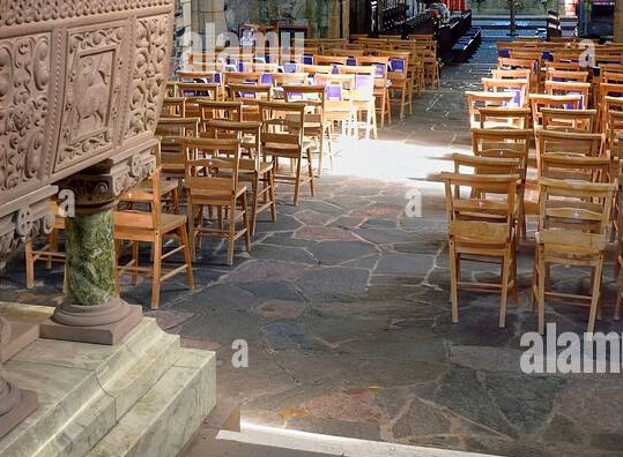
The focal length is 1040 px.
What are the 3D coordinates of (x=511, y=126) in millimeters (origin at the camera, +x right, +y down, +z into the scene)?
(1550, -804, 8179)

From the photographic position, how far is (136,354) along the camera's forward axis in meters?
3.62

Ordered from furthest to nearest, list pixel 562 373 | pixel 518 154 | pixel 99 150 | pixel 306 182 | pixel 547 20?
pixel 547 20 > pixel 306 182 > pixel 518 154 > pixel 562 373 > pixel 99 150

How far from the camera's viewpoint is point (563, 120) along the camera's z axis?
8525 millimetres

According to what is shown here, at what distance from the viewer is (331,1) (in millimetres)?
16853

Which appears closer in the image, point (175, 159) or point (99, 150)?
point (99, 150)

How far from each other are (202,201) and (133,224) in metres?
0.76

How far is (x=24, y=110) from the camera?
2636 mm

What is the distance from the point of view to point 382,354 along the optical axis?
528cm

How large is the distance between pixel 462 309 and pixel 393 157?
4.67 metres

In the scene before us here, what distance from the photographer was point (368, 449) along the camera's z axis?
3.65 m

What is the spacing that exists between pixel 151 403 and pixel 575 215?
3160mm

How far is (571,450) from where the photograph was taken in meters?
4.27

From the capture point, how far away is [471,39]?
2276 cm

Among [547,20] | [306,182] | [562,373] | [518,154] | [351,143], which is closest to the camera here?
[562,373]

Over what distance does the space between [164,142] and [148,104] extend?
10.2 feet

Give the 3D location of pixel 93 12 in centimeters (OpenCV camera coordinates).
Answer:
(-64, -63, 295)

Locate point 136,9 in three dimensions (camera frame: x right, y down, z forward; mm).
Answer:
(-562, -703, 3270)

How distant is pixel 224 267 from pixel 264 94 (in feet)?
11.3

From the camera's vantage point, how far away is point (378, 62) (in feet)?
40.0

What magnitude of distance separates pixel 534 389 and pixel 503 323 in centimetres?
87

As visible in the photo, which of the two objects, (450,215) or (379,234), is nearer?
(450,215)

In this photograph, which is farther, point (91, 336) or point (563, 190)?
point (563, 190)
